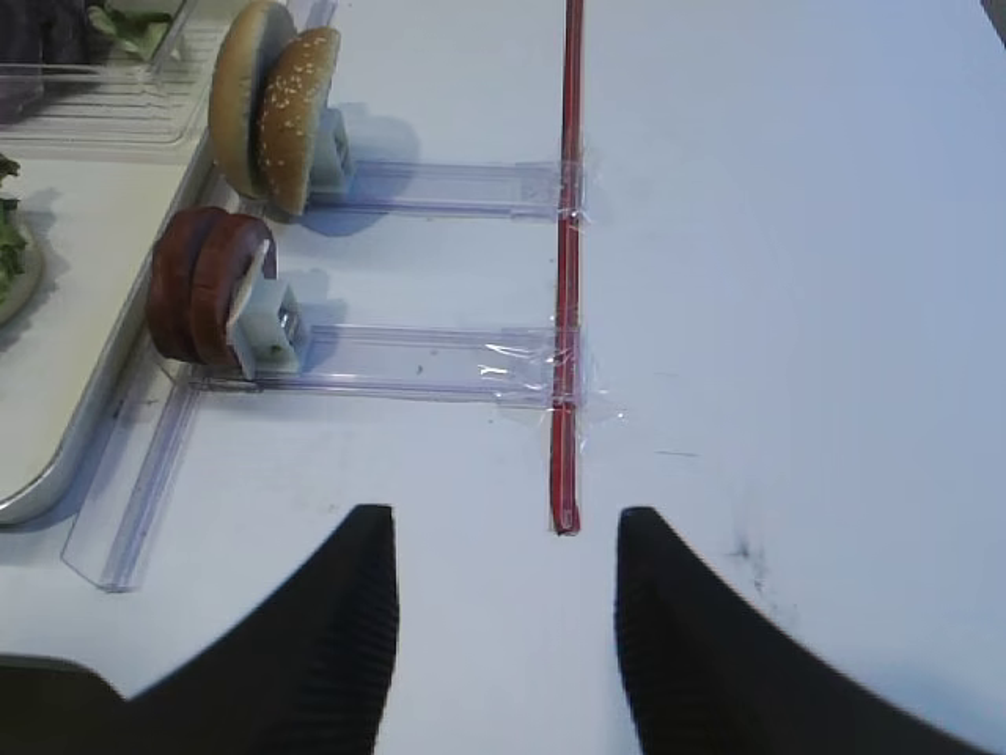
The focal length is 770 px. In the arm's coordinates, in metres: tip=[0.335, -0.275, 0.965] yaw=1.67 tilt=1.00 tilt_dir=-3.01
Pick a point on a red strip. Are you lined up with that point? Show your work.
Red strip: pixel (565, 395)
Spot straight below the gripper: (530, 749)
Offset right in the picture ≈ 0.018 m
Offset up in the picture ≈ 0.138 m
Picture right, in the arm's axes = (cos(yaw), sin(yaw)) = (cos(1.67), sin(1.67)) = (-0.099, 0.995)
Picture up, in the arm's axes = (-sin(yaw), cos(yaw)) = (-0.995, -0.099)
Move = offset right × picture right + offset up × picture up = 0.018 × (-0.099, 0.995) + 0.138 × (-0.995, -0.099) = (-0.139, 0.004) m
Goal = tip + move = (0.335, -0.275) + (-0.139, 0.004) = (0.196, -0.271) m
Length of the move = √((-0.139)² + 0.004²) = 0.139 m
Lined up (within 0.02 m)? 0.139 ≥ 0.02, so no
